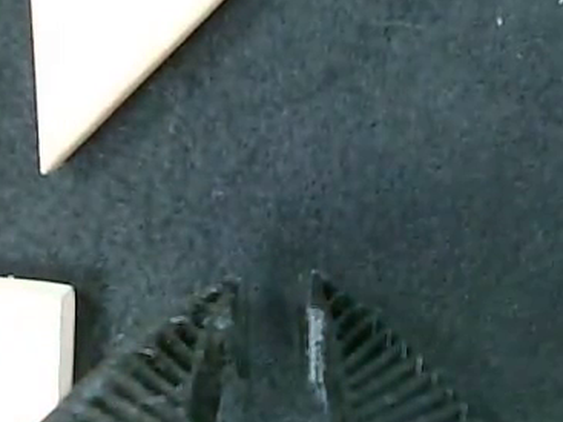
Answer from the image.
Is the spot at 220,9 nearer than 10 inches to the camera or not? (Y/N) Y
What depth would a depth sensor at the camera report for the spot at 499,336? 5.3 inches
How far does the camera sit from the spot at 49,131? 4.7 inches
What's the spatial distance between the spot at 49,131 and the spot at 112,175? 0.6 inches
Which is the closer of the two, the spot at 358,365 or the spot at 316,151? The spot at 358,365
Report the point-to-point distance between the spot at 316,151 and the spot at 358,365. 1.6 inches
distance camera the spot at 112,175 5.0 inches
